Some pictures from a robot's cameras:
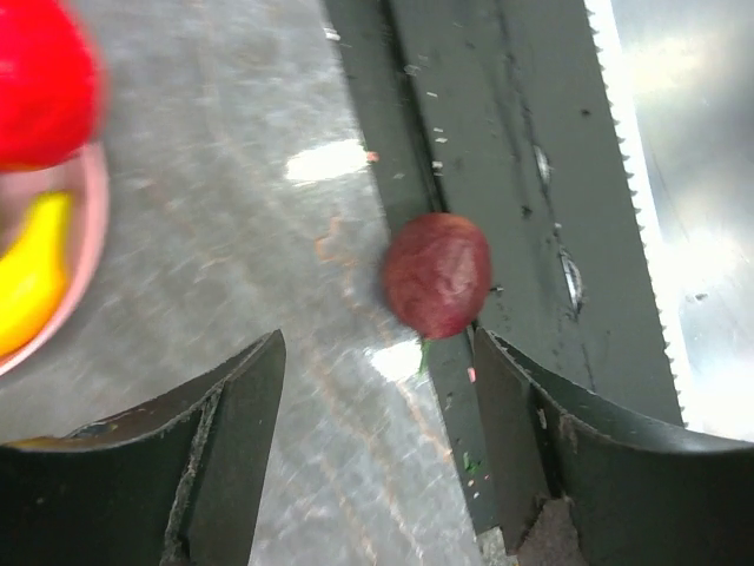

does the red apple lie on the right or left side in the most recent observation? Left
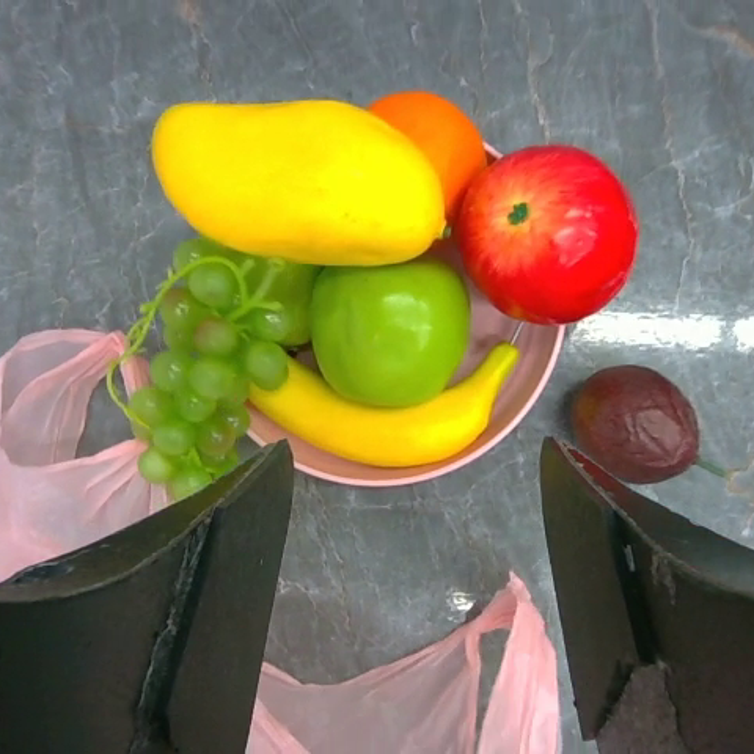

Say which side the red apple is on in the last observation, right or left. Right
